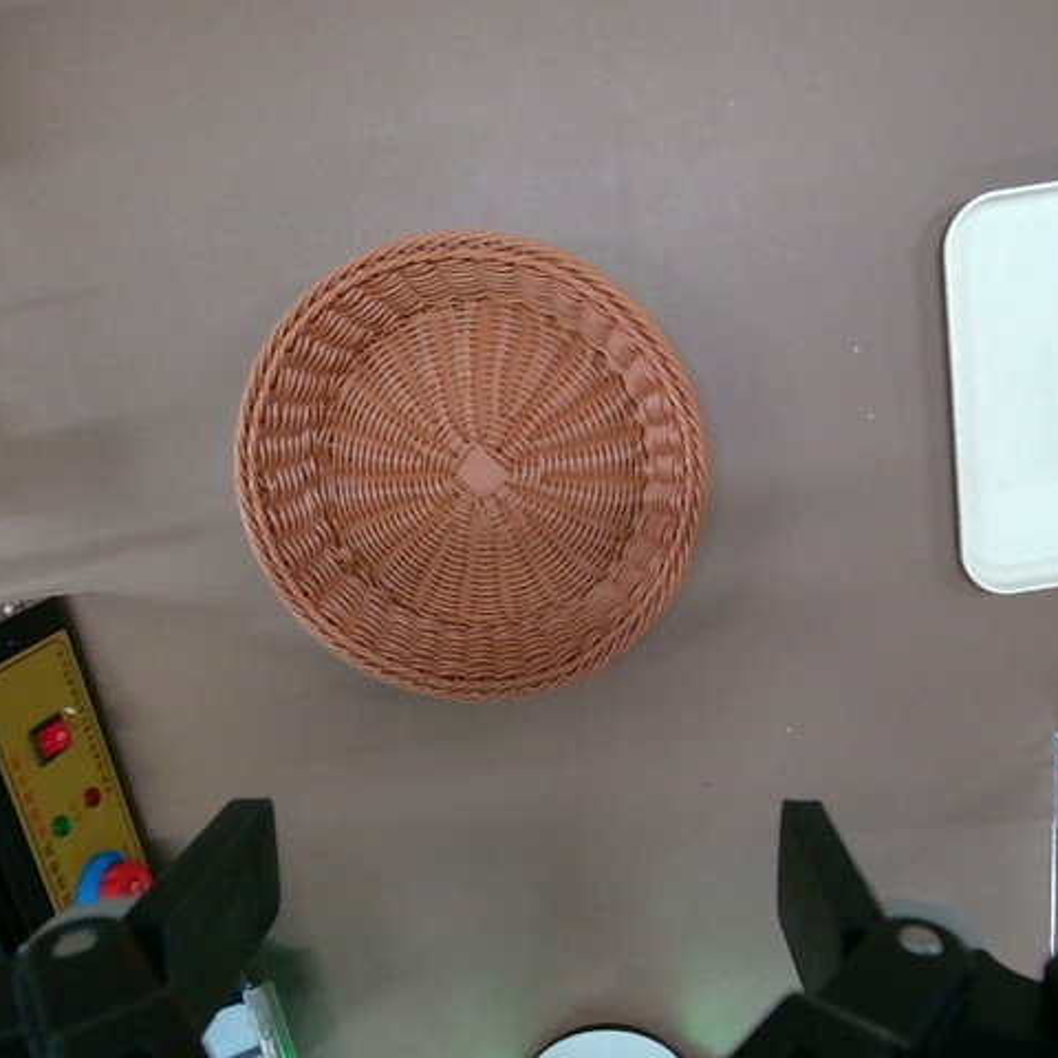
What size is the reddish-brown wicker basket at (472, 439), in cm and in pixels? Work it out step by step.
Actual size: about 29.1 cm
Opposite edges: (236, 465), (706, 465)
Apparent size = 706 - 236 = 470 px
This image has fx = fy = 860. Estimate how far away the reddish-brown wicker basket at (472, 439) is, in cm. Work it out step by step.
Distance = focal length * actual size / apparent size = 860 * 29.1 / 470 = 53.2 cm
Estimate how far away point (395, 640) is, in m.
0.573
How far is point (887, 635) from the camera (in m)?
0.610
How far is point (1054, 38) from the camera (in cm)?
51.7
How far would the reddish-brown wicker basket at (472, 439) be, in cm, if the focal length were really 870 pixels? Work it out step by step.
Distance = focal length * actual size / apparent size = 870 * 29.1 / 470 = 53.9 cm
